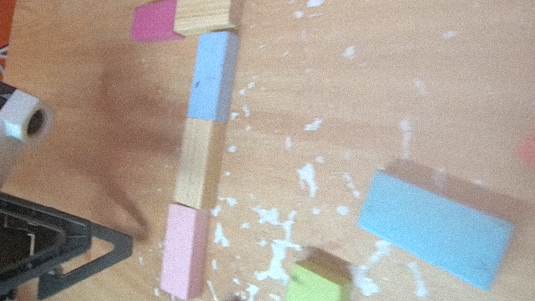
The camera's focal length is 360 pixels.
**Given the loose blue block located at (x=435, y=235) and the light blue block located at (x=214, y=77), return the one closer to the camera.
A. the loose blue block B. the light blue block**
A.

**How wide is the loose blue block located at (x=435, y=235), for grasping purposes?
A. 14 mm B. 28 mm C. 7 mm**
B.

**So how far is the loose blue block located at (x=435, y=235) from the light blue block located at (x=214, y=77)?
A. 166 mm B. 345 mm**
A.

